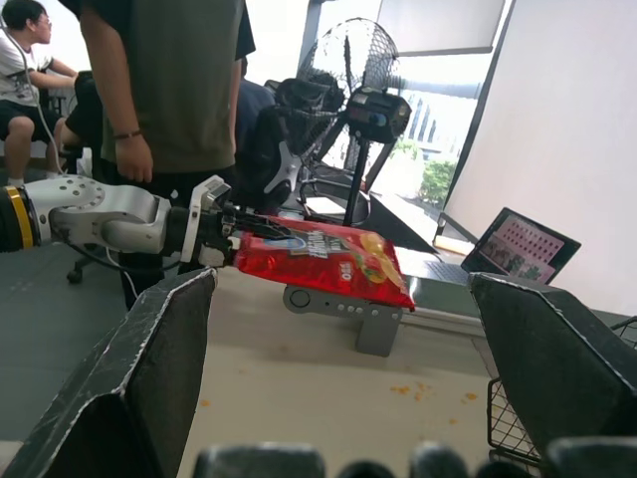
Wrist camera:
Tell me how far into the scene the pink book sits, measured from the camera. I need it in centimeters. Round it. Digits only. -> Not in the image.
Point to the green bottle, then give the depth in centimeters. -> Not in frame.
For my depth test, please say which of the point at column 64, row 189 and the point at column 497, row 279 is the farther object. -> point at column 64, row 189
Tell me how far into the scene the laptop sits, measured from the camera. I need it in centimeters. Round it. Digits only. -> 101
